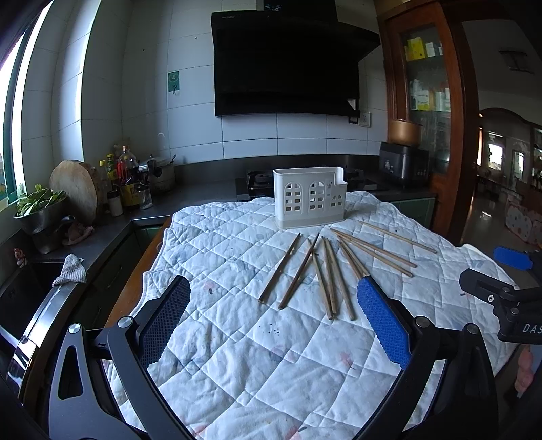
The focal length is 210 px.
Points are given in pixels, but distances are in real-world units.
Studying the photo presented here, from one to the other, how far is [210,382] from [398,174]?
1208mm

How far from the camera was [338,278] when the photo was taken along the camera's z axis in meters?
0.34

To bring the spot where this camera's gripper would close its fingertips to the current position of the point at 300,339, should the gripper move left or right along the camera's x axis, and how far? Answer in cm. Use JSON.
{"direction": "right", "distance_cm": 3.5}

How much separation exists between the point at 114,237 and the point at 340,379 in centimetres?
73.4

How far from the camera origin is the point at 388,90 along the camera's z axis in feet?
3.82

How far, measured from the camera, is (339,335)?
0.23m

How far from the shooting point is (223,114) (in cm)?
103.1

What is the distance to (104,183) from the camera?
732mm

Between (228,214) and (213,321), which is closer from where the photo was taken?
(213,321)

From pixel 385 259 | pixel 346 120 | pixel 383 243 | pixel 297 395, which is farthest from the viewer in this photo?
pixel 346 120

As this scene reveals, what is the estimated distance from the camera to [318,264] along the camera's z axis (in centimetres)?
38.7

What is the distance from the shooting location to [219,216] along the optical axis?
625mm

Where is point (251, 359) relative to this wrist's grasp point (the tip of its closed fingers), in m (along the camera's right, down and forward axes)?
(-0.025, 0.134, 0.077)

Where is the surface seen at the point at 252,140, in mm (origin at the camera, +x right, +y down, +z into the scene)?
(-123, -471, 1186)

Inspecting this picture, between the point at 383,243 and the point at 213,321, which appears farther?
the point at 383,243

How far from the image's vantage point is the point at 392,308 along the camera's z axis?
0.07 meters

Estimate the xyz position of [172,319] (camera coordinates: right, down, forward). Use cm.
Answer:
(-4.8, 4.8, 8.4)

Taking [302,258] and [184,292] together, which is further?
[302,258]

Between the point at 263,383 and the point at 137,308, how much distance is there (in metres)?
0.24

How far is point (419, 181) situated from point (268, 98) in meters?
0.98

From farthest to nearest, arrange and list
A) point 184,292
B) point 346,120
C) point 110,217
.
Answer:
point 346,120 > point 110,217 > point 184,292

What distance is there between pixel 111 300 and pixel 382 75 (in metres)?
1.99

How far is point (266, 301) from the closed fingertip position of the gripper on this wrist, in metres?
0.20

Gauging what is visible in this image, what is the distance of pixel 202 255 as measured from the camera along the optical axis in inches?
16.86

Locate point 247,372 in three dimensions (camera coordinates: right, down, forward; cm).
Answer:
(-3.0, 17.7, 19.1)

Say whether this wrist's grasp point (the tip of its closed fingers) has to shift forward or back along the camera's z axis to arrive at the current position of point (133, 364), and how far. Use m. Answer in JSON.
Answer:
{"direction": "back", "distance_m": 0.089}

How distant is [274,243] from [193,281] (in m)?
0.20
